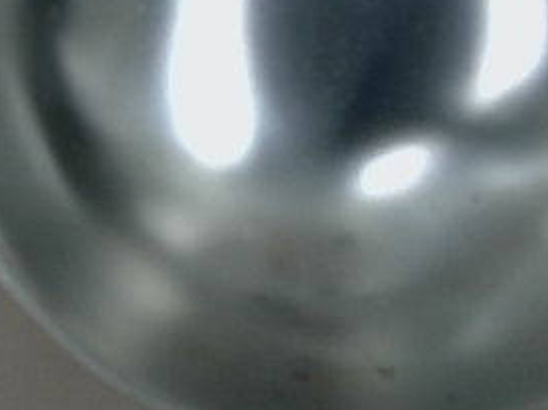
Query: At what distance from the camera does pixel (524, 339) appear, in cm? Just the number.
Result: 11.5
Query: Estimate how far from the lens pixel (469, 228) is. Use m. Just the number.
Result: 0.115
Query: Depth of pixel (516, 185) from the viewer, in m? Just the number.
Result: 0.117
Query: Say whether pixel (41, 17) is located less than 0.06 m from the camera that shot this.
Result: No.
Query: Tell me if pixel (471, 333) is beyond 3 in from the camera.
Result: Yes.
